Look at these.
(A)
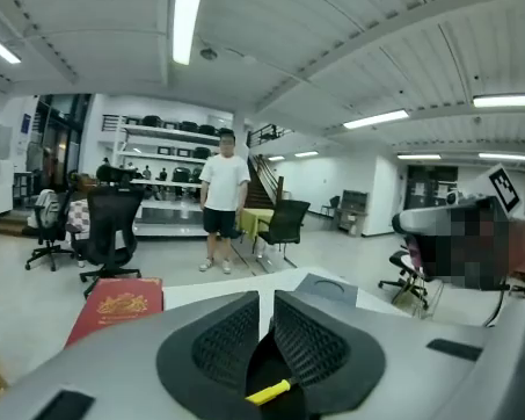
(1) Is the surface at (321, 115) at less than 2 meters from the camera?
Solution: Nope
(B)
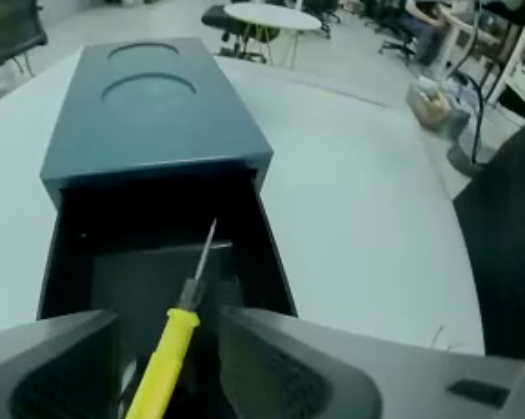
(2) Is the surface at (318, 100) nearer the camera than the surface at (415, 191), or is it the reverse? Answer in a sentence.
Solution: In this photo, of the surface at (318, 100) and the surface at (415, 191), the one closer to the camera is the surface at (415, 191).
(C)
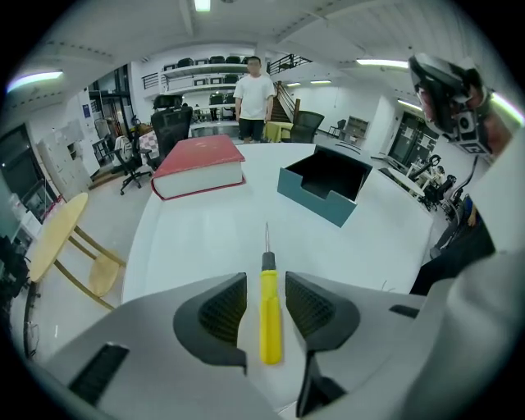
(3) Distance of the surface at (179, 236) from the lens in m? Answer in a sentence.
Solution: The estimated depth of the surface at (179, 236) from the camera is 0.15 meters.
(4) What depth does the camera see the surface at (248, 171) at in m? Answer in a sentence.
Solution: In camera coordinates, the surface at (248, 171) has a depth of 0.29 meters.
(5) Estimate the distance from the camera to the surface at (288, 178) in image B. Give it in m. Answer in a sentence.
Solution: The distance between the lens and the surface at (288, 178) in image B is 0.28 meters.
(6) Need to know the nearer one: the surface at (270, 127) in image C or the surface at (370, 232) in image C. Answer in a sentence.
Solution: Between the surface at (270, 127) in image C and the surface at (370, 232) in image C, the lens is nearest to the surface at (370, 232) in image C.
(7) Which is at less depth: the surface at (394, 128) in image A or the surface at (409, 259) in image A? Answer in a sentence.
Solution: Measured from the camera, the closer of the surface at (394, 128) in image A and the surface at (409, 259) in image A is the surface at (409, 259) in image A.
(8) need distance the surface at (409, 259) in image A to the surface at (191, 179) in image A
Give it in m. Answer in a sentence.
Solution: Between the surface at (409, 259) in image A and the surface at (191, 179) in image A, the distance is 3.10 meters.
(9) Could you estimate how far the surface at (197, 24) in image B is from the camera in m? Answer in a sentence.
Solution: The distance from the camera to the surface at (197, 24) in image B comes out to 2.95 meters.
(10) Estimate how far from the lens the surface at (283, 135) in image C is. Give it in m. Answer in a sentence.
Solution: By my estimate, the surface at (283, 135) in image C is 2.16 meters from the camera.
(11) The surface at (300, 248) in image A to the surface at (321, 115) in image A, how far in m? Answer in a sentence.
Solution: The segment joining the surface at (300, 248) in image A and the surface at (321, 115) in image A has a length of 2.97 meters.
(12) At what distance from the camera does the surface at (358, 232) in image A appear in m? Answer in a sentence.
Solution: The z-distance from the camera to the surface at (358, 232) in image A is 4.46 meters.
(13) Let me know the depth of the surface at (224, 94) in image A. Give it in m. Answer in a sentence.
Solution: The depth of the surface at (224, 94) in image A is 3.13 meters.
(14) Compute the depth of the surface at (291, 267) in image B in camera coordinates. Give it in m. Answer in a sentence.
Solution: The depth at the surface at (291, 267) in image B is 0.22 meters.
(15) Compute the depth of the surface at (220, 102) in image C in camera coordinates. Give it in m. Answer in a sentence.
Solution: Looking through the camera, the surface at (220, 102) in image C is about 2.02 meters away.
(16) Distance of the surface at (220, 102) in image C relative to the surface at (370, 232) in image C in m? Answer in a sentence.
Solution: The estimated distance from the surface at (220, 102) in image C to the surface at (370, 232) in image C is 3.17 meters.
